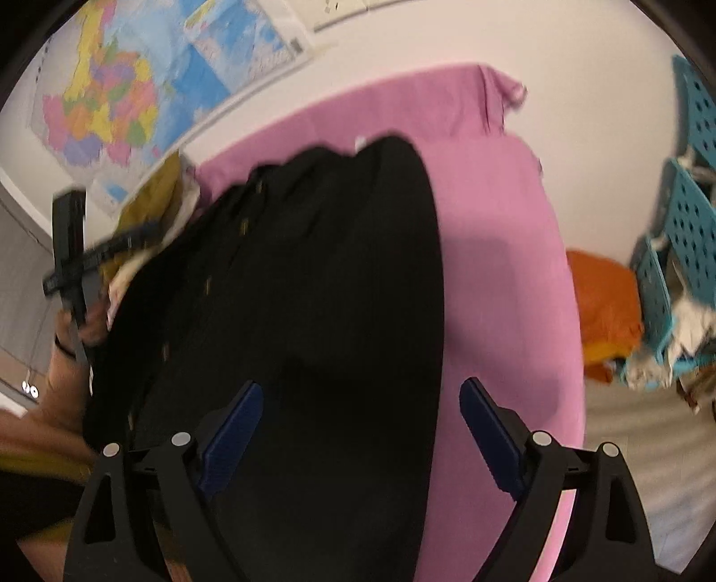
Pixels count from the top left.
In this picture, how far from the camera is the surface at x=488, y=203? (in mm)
around 179 millimeters
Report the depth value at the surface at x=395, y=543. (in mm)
around 87 millimeters
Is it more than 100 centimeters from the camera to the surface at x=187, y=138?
nope
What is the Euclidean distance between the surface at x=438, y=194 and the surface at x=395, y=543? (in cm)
around 23.7 centimeters
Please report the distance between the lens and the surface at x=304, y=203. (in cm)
around 24.9 centimeters
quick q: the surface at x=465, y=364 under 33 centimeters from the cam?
yep
